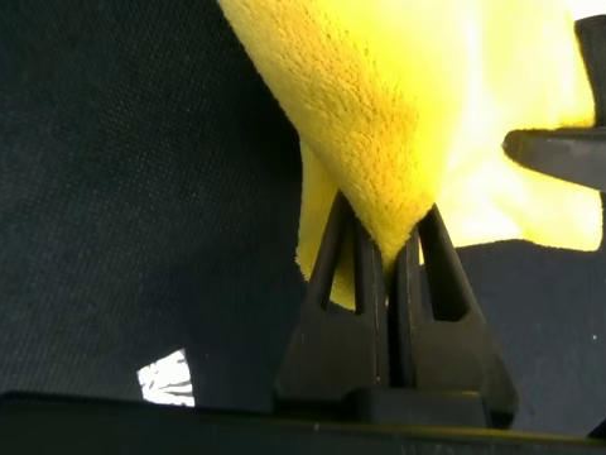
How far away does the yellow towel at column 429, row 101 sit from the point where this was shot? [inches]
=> Somewhere near 4.3 inches.
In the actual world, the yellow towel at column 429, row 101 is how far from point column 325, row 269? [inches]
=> Approximately 2.1 inches.
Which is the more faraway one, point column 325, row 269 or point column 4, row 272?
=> Point column 4, row 272 is further away.
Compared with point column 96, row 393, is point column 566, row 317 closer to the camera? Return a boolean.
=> False
